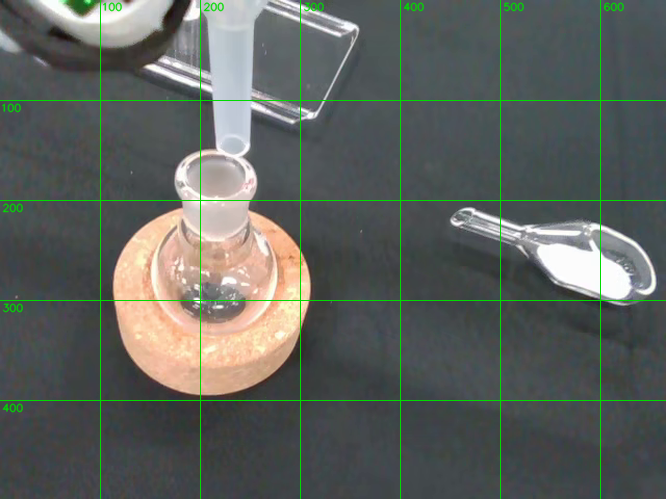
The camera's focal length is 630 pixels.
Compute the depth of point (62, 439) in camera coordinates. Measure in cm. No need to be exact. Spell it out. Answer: Twenty-four centimetres
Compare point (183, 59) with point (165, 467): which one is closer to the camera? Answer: Point (165, 467)
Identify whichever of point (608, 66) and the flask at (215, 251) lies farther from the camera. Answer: Point (608, 66)
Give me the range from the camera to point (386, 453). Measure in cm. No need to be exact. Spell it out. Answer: Twenty-six centimetres
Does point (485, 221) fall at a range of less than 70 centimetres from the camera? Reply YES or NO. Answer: YES
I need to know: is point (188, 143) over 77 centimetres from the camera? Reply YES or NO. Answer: NO
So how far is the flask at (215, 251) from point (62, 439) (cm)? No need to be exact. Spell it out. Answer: Nine centimetres
